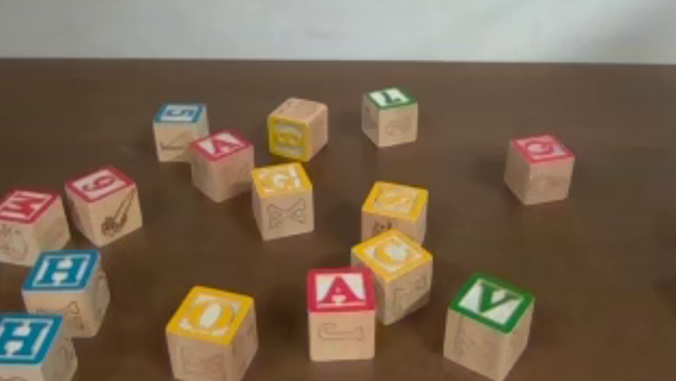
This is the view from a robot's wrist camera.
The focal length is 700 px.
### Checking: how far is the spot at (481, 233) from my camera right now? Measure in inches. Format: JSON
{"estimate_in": 16.1}

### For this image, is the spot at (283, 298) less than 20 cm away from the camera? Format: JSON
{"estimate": false}

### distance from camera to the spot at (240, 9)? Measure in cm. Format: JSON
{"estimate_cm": 59.5}

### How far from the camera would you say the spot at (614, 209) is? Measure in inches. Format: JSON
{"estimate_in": 16.8}

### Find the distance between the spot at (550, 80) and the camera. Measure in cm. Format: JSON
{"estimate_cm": 58.4}

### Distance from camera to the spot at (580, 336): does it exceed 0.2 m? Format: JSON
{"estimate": true}

